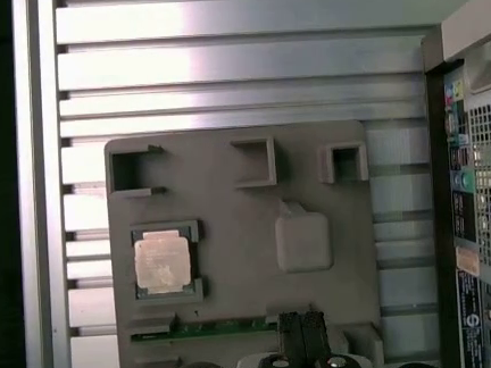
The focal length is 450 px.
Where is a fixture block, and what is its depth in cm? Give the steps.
Pixel: (252, 205)
Edges: (113, 261), (374, 245)
Size in the image = √((374 − 113)² + (261 − 245)²) = 261 px
Actual size ≈ 21.6 cm
Depth = focal length × actual size / size in the image = 450 × 21.6 / 261 = 37.2 cm
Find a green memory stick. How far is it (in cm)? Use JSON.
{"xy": [219, 326], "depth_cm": 35.8}
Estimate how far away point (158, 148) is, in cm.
36.1
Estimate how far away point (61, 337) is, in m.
0.37
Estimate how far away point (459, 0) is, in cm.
38.8
